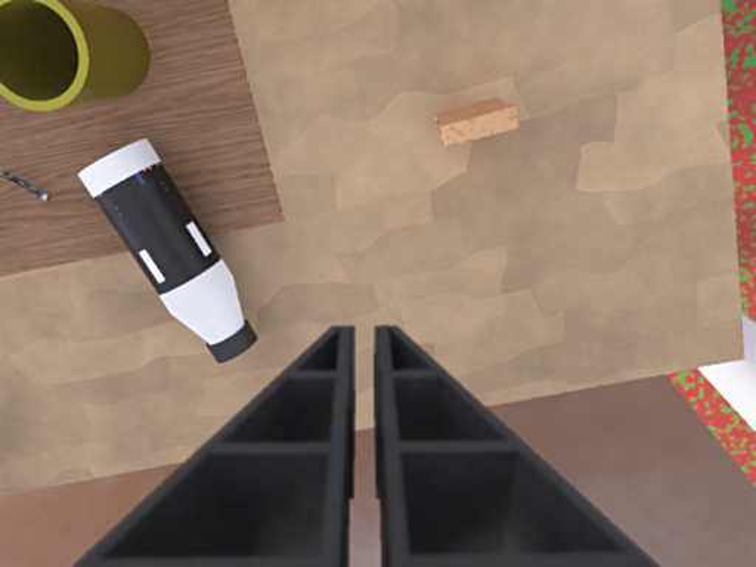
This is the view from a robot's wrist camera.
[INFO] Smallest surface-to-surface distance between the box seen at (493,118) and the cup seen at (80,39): 16.9 cm
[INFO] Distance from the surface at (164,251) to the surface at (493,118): 19.9 cm
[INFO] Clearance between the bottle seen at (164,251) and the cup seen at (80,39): 2.7 cm
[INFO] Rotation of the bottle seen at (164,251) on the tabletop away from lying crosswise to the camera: 62 degrees
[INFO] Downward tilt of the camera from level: 70 degrees
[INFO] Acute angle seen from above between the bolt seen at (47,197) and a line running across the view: 29 degrees
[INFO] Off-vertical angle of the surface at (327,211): 90 degrees
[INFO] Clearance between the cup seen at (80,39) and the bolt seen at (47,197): 7.0 cm
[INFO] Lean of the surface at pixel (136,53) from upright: 2 degrees
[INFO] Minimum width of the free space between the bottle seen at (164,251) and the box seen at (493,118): 15.3 cm
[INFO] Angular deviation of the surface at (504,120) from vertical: 90 degrees
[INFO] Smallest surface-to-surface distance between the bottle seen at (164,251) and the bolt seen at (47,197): 4.0 cm
